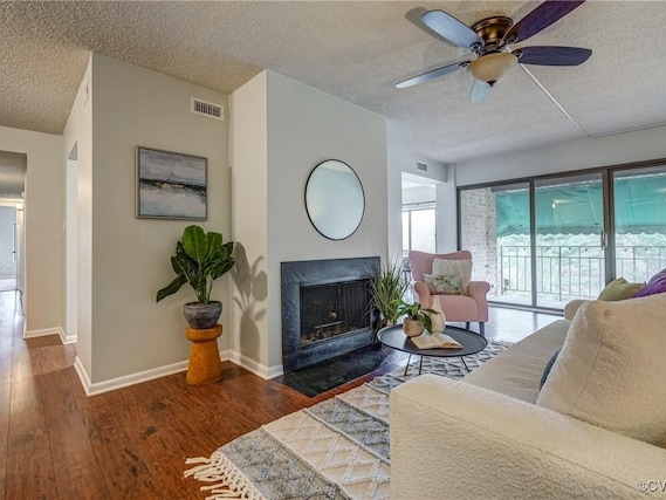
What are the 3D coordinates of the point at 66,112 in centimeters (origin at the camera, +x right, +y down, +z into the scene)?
(-280, -144, 345)

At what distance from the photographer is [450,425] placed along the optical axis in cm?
85

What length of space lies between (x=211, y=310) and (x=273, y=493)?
1.46 m

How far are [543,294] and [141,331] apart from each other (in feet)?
18.0

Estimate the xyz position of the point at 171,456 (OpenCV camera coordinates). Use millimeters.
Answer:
(-812, 1036, 1649)

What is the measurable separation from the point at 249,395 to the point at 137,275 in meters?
1.30

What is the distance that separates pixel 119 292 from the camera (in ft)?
8.28

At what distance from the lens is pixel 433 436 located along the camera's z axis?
88cm

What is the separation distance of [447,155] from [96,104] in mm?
4756

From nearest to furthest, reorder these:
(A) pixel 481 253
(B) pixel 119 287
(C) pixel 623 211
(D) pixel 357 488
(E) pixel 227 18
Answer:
(D) pixel 357 488
(E) pixel 227 18
(B) pixel 119 287
(C) pixel 623 211
(A) pixel 481 253

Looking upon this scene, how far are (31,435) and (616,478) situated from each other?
264 centimetres

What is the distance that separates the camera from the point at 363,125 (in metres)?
3.50

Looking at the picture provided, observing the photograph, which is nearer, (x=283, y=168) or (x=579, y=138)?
(x=283, y=168)

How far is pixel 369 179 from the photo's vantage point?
3.56 metres

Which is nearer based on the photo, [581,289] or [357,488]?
[357,488]

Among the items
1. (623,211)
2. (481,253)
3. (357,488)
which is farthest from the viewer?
(481,253)

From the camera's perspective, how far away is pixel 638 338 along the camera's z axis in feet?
2.31

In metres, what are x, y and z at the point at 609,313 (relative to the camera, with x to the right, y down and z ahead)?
(0.63, 0.14, 0.74)

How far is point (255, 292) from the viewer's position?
2791mm

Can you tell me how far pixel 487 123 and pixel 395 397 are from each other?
3995 millimetres

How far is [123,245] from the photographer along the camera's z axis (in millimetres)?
2548

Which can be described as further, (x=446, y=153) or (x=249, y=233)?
(x=446, y=153)

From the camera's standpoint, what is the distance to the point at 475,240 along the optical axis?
5.87 metres
